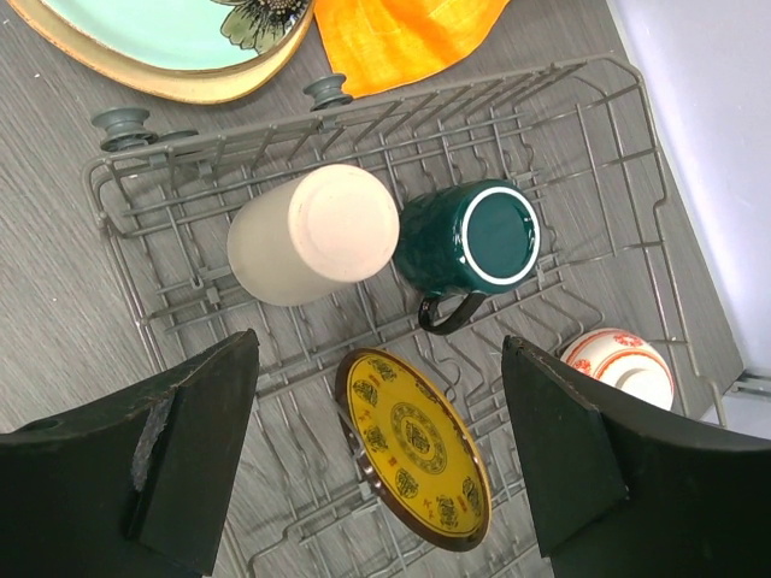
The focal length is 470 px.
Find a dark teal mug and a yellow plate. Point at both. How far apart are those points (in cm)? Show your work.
Dark teal mug: pixel (470, 237), depth: about 32.2 cm
Yellow plate: pixel (422, 463), depth: about 33.4 cm
Gap in the image plane: about 16.2 cm
Depth gap = 33.4 - 32.2 = 1.2 cm
Straight-line distance = sqrt(gap in the image plane^2 + depth gap^2) = sqrt(16.2^2 + 1.2^2) = 16.2 cm
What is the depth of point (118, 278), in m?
0.318
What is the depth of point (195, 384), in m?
0.102
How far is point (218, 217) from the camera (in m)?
0.346
